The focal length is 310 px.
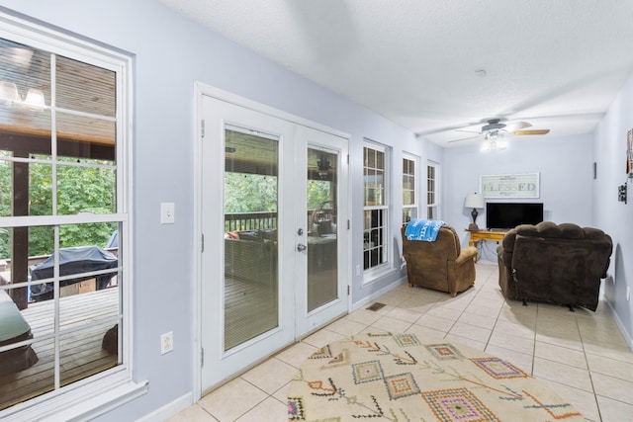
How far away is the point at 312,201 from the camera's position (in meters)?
2.96

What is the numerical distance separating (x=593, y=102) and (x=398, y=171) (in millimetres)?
2307

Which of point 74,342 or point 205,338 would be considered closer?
point 74,342

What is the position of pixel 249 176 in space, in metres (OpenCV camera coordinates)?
(-0.51, -0.27, 2.35)

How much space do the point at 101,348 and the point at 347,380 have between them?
157 centimetres

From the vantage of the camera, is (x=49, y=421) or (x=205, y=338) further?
(x=205, y=338)

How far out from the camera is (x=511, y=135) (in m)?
5.11

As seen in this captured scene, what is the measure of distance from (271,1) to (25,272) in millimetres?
1899

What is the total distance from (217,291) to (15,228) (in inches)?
43.6

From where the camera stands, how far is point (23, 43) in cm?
140

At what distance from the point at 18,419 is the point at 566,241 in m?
4.62

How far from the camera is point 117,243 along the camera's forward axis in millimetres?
1695

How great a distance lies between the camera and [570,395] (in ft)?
6.63

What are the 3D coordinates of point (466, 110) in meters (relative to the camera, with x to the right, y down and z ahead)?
(1.88, -1.27, 3.84)

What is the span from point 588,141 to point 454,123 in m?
2.75

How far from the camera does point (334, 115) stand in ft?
10.5

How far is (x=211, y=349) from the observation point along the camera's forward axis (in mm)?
2092

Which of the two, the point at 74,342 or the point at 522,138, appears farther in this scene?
the point at 522,138

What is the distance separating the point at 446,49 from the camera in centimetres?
235

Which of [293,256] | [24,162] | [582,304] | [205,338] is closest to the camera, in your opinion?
[24,162]

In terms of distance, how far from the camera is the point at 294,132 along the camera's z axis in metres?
2.69

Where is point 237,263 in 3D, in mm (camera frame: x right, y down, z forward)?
(-591, 394, 2295)

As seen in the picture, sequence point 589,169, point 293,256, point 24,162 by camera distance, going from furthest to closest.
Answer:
1. point 589,169
2. point 293,256
3. point 24,162
